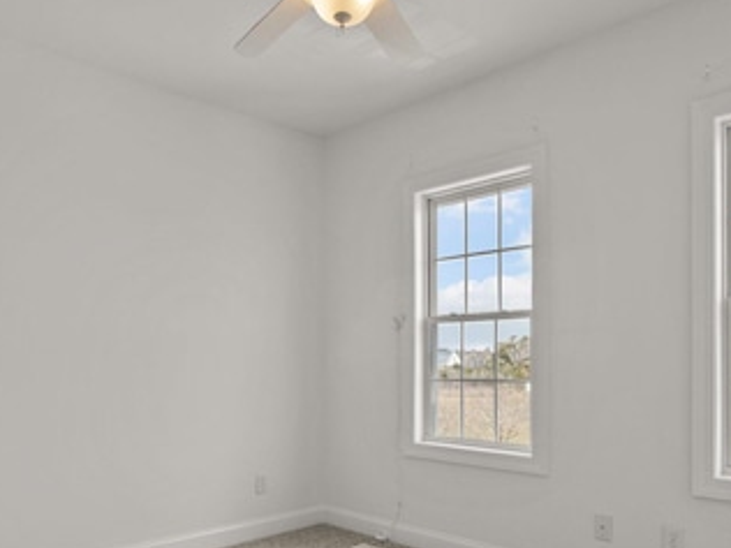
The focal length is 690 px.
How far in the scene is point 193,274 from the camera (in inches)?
157

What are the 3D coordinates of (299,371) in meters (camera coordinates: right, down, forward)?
(-0.44, 0.65, 4.50)

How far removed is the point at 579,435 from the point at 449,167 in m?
1.65

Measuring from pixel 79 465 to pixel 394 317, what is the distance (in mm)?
2009

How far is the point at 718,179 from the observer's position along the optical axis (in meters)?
3.09

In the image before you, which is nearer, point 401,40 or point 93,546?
point 401,40

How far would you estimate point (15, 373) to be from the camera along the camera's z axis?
3162 millimetres

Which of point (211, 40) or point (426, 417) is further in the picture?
point (426, 417)

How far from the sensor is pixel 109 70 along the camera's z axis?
3.72m

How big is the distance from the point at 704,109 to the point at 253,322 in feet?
8.47

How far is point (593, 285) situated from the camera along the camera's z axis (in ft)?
11.1

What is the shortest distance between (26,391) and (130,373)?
56 centimetres

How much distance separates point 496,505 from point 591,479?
22.3 inches

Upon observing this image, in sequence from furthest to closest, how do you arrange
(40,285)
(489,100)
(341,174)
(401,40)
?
(341,174)
(489,100)
(40,285)
(401,40)

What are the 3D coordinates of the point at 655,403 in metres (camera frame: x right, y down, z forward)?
(1.27, 0.59, 3.11)

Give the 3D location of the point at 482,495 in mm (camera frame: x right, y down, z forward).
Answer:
(628, 1216, 3681)

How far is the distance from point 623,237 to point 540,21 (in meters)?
1.04

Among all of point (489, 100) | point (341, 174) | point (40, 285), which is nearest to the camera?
point (40, 285)

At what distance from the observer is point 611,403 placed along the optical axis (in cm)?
325

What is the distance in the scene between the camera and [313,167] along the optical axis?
4.79 meters

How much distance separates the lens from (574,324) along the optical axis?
3.43 m

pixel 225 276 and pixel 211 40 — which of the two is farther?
pixel 225 276

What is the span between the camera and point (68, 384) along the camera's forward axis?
3.35 m
